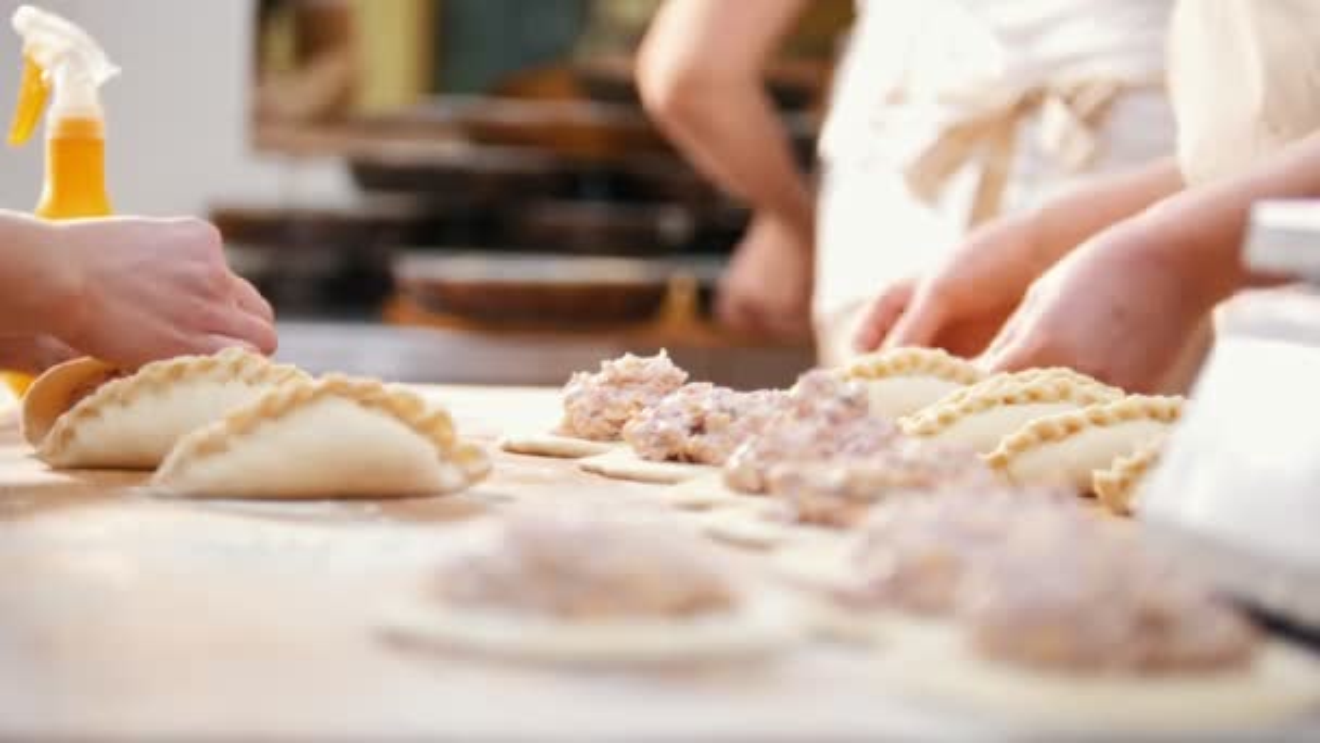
Operator: How far into the scene is the meat filling seen at (x=591, y=572), counting from the camera (millimetres)? Roughly is fine.
Robot: About 888 mm.
Operator: farther from camera: the surface at (x=1192, y=639) than the surface at (x=107, y=422)?
Robot: No.
Operator: What's the z-distance of the raw dough seen at (x=606, y=637) from the camera (millimetres)? Roughly is fine.
Robot: About 871 mm.
Operator: Where along the depth axis is the surface at (x=1318, y=607), counting from the camera (millimetres)? Roughly is fine.
Robot: About 891 mm.
Operator: How far off is the surface at (x=656, y=568) from whoever took this picture (millimetres)? Roughly is fine.
Robot: About 891 mm.
Operator: What's the as-the-crow-flies distance from the raw dough seen at (x=606, y=637) to the meat filling seen at (x=591, y=572) (millimetres)? Roughly is fine.
Robot: About 25 mm.
Operator: Checking: how far is the surface at (x=107, y=422) from the surface at (x=1318, y=607) (millimetres)? Roughly is fine.
Robot: About 525 mm.
Operator: how far the surface at (x=1192, y=639) from the surface at (x=656, y=568)
In millimetres, please. Roughly is fine.
Robot: About 159 mm.
